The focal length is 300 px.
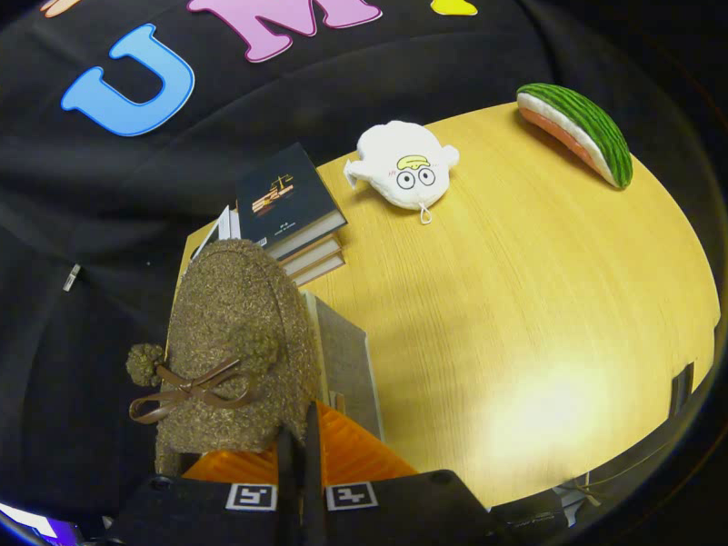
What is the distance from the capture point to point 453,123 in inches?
24.26

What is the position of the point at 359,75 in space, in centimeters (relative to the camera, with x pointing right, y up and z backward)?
(2.3, 55.2, -58.0)

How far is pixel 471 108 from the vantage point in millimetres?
702

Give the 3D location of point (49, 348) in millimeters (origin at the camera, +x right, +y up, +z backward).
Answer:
(-970, -270, -509)

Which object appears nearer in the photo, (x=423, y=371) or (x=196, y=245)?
(x=423, y=371)

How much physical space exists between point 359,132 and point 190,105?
1.444ft

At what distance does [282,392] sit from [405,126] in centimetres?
55.1

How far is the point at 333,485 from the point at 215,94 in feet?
2.602

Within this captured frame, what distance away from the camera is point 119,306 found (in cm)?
82.4

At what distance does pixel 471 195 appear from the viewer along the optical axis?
49.4 cm

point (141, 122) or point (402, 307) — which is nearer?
point (402, 307)

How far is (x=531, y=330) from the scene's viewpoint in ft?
1.160

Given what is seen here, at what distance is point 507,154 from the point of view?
0.506 meters

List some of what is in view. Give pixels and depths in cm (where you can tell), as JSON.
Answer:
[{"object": "wooden table", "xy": [530, 311], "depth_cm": 36.6}, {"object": "brown fuzzy shoe", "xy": [234, 347]}, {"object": "brown ribbon bow", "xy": [189, 392]}, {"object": "watermelon-slice cushion", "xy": [575, 129]}, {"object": "white plush toy", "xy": [403, 165], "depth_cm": 45.3}]

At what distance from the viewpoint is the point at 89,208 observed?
2.011 ft

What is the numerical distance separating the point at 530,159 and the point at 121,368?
1342mm

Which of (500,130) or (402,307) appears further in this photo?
(500,130)

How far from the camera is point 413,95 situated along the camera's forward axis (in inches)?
25.66
